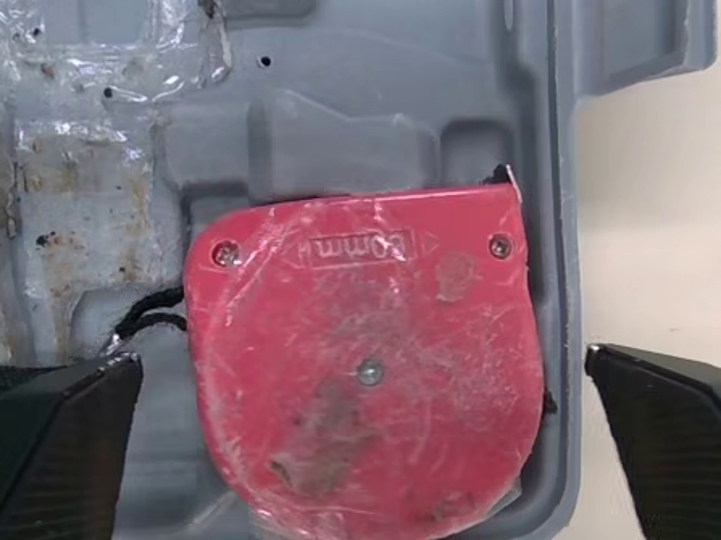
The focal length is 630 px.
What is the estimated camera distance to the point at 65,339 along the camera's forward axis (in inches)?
4.56

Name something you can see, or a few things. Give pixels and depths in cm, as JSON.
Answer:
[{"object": "red tape measure", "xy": [373, 357], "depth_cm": 10.8}]

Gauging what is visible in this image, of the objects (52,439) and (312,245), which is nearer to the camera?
(52,439)

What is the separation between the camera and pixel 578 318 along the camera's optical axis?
0.12 metres

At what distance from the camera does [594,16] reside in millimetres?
117

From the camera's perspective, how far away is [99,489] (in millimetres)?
77

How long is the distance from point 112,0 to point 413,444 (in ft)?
0.33

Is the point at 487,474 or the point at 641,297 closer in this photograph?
the point at 487,474

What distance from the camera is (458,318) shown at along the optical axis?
112 mm

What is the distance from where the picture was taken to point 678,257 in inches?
5.59

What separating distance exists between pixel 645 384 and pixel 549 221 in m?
0.04

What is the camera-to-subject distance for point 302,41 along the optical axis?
0.12 metres

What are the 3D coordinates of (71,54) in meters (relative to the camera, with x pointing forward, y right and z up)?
(0.119, -0.055, 0.041)

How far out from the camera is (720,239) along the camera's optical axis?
0.470 feet

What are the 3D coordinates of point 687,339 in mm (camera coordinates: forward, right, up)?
(141, 69, -15)

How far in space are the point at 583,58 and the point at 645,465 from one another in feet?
0.23

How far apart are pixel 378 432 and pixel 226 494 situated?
32 millimetres

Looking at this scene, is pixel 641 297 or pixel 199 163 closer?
pixel 199 163
